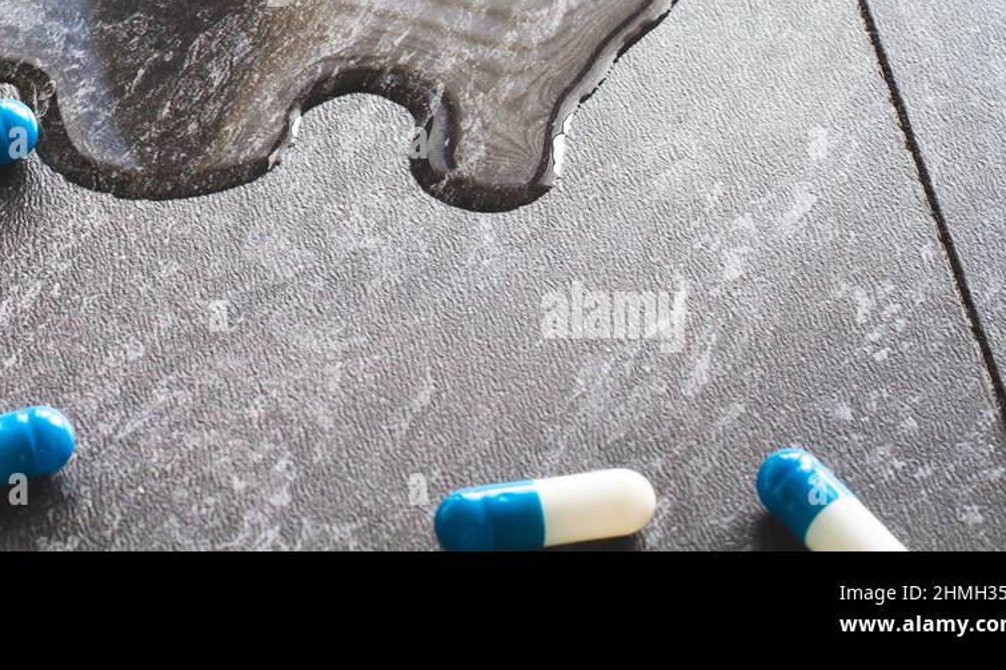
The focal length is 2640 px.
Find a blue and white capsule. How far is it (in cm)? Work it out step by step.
Position in the image: (546, 510)
Endpoints: (435, 525), (657, 498)
Size in the image = √((657 − 435)² + (525 − 498)²) = 224 px
Real size ≈ 1.9 cm
Distance from the camera = focal length × real size ÷ size in the image = 2640 × 1.9 ÷ 224 = 22.4 cm
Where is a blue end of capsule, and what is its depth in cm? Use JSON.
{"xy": [492, 518], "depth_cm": 22.8}
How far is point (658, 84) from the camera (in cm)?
26.3
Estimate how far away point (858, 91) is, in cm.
26.2
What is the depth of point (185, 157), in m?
0.257
